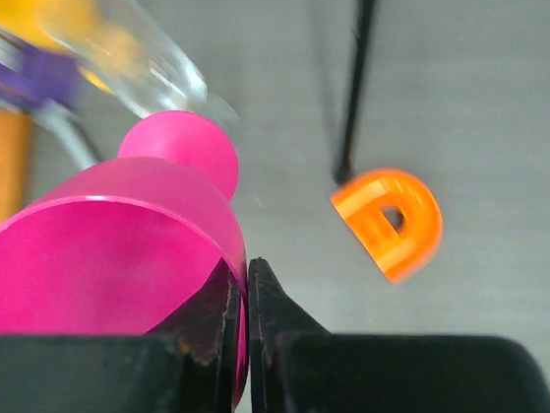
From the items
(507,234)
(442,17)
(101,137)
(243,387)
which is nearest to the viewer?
(243,387)

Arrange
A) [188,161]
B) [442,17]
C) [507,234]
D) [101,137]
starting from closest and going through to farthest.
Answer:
[188,161]
[507,234]
[442,17]
[101,137]

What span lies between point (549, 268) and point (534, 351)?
7.9cm

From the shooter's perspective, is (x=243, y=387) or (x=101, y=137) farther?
(x=101, y=137)

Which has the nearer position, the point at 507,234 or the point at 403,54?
the point at 507,234

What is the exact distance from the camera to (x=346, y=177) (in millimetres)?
432

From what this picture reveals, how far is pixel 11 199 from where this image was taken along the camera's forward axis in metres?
0.461

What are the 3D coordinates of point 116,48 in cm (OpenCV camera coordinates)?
(-9.5, -9.4, 25.1)

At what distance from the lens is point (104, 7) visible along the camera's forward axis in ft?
0.773

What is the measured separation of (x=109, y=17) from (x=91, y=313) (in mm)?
174

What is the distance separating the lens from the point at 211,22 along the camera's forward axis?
475 mm

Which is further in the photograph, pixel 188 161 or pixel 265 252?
pixel 265 252

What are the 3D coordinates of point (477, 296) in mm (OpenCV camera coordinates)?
(195, 86, 416)

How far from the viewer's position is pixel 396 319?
42.2cm

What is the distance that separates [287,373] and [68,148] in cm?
48.5

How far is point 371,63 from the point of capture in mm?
449

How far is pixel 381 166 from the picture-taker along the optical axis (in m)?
0.438

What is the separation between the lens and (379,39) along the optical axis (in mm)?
451

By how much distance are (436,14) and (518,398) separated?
48.8 cm

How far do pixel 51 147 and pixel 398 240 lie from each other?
0.397 metres

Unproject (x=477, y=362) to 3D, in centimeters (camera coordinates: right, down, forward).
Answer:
(1.6, 1.2, 3.4)

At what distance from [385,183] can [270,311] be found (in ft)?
1.139

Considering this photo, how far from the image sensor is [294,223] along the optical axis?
1.450 ft
